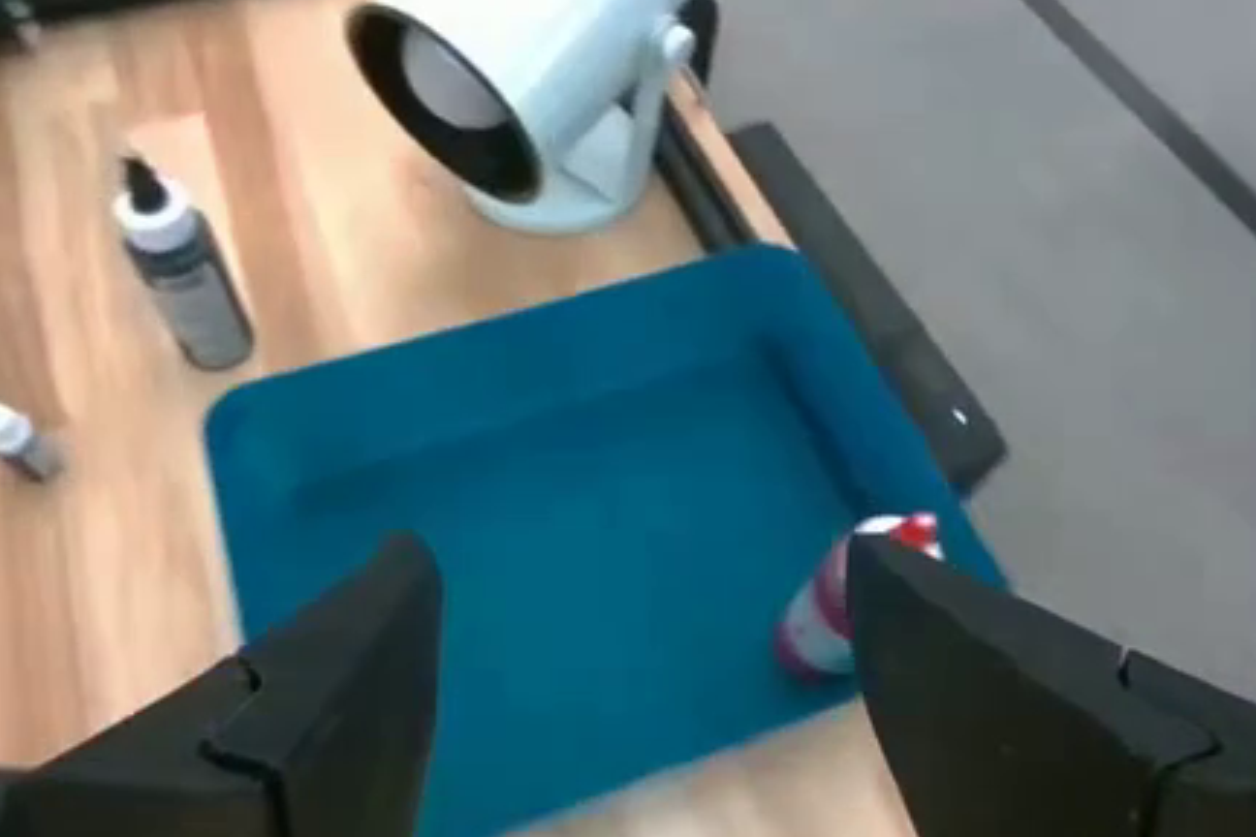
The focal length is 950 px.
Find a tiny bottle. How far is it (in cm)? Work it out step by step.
Position in the image: (175, 254)
Endpoints: (142, 280), (212, 245)
Size in the image = √((212 − 142)² + (280 − 245)²) = 78 px
Actual size ≈ 3.2 cm
Depth = focal length × actual size / size in the image = 950 × 3.2 / 78 = 39.0 cm
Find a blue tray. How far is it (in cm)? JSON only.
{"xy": [632, 443], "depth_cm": 42.8}
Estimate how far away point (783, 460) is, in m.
0.425
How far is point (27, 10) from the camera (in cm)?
54.1
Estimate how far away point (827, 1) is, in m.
2.008
